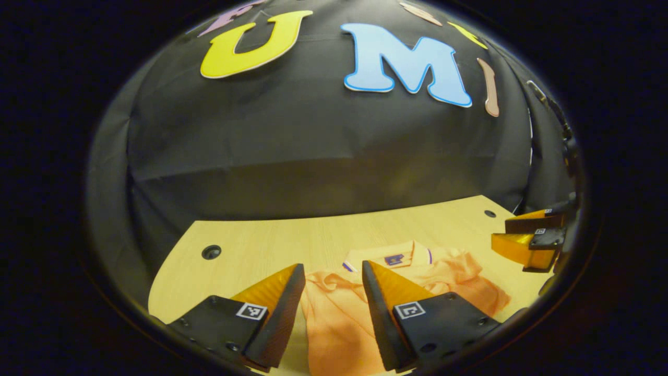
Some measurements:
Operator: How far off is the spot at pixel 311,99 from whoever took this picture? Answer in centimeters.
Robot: The camera is 33.4 cm from the spot at pixel 311,99.
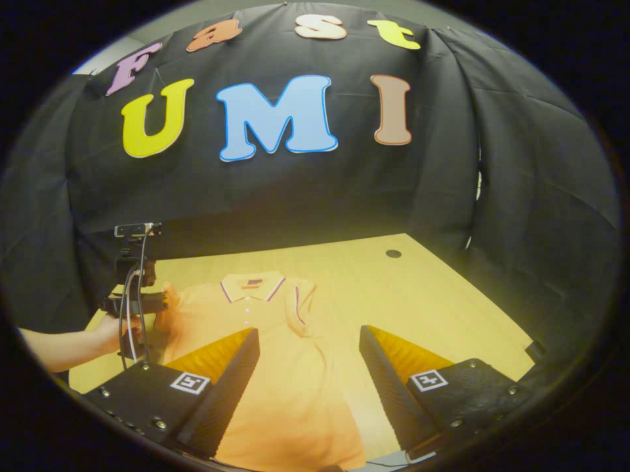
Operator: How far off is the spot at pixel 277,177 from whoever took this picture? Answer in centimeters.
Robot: The camera is 59.8 cm from the spot at pixel 277,177.
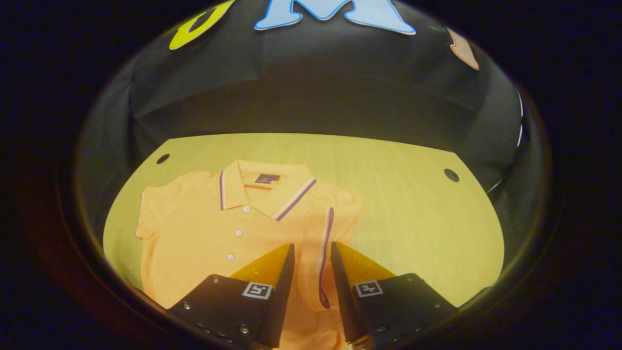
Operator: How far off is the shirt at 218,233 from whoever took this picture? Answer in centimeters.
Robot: The camera is 17.7 cm from the shirt at 218,233.
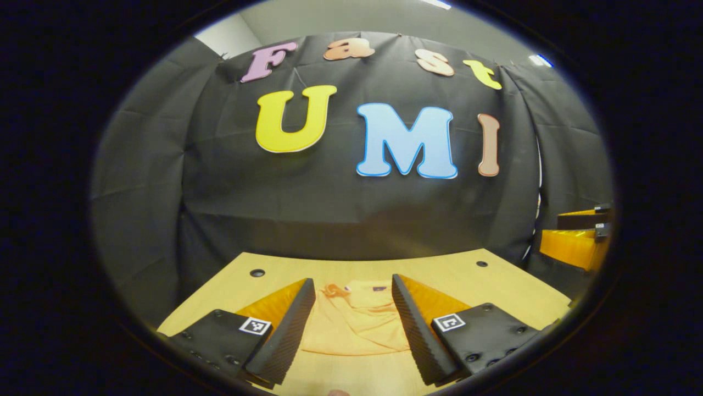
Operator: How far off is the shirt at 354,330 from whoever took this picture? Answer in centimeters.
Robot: The camera is 29.7 cm from the shirt at 354,330.
